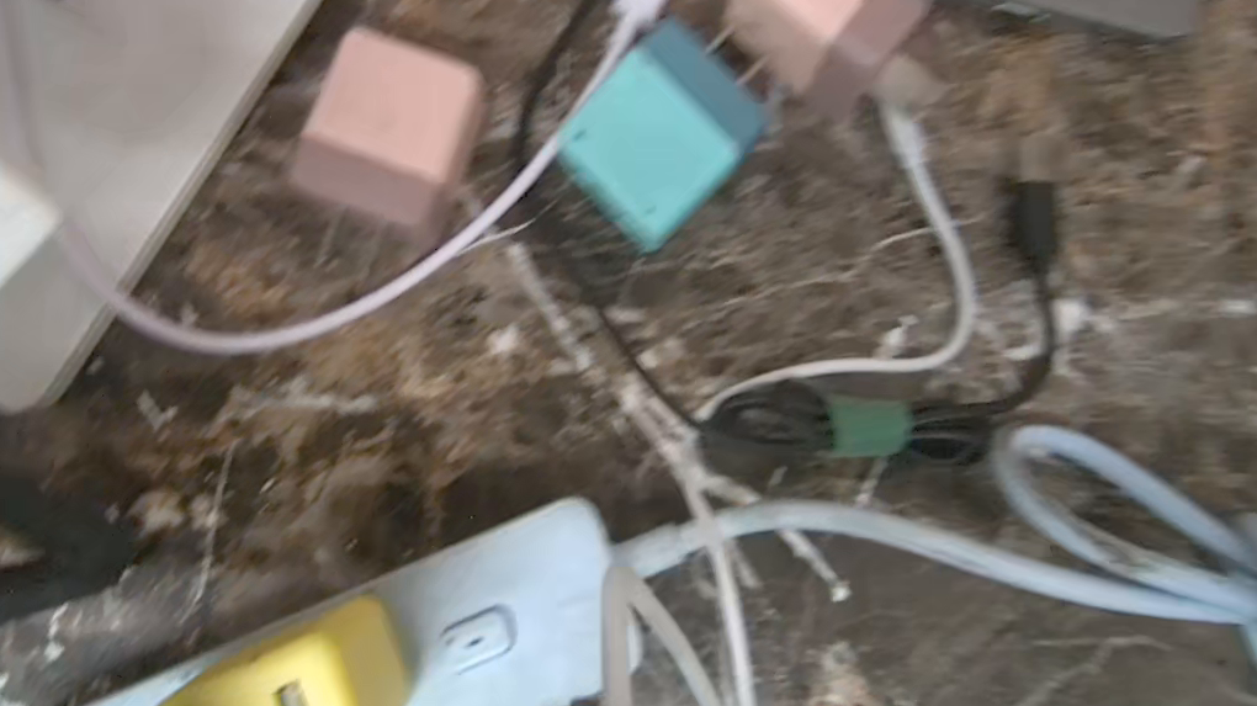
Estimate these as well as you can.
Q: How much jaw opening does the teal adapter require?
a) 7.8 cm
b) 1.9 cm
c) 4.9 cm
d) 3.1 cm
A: c) 4.9 cm
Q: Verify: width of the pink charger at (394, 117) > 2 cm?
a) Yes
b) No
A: a) Yes
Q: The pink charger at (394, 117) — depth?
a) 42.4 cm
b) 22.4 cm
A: b) 22.4 cm
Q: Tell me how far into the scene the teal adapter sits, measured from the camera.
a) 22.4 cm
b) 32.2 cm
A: a) 22.4 cm
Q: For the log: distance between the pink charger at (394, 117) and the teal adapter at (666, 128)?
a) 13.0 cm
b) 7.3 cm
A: b) 7.3 cm
